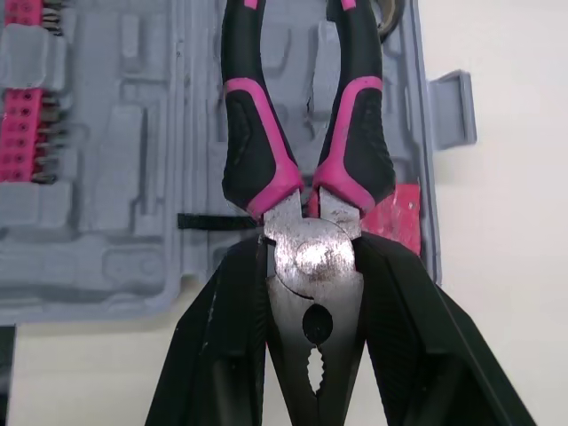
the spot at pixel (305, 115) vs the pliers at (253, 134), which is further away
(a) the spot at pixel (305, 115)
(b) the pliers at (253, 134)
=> (a)
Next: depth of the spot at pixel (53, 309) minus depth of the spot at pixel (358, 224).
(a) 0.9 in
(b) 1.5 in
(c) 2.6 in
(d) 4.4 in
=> (c)
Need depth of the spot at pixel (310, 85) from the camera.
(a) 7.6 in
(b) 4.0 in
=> (a)
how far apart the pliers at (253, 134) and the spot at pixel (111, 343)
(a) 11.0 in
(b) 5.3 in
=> (b)
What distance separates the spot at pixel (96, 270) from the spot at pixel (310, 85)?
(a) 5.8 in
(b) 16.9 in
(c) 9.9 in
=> (a)
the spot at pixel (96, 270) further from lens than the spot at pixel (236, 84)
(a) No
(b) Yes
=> (b)
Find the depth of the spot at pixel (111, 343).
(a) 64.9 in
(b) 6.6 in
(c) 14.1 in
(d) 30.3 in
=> (b)
